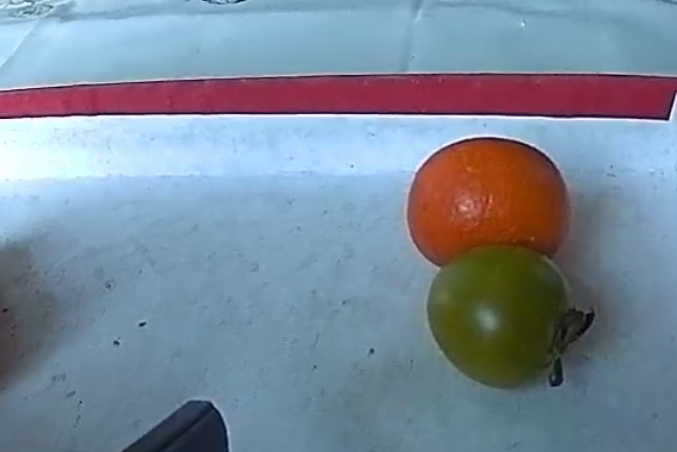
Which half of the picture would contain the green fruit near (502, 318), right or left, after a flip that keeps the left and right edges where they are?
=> Right.
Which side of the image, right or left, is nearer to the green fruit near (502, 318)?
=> Right.
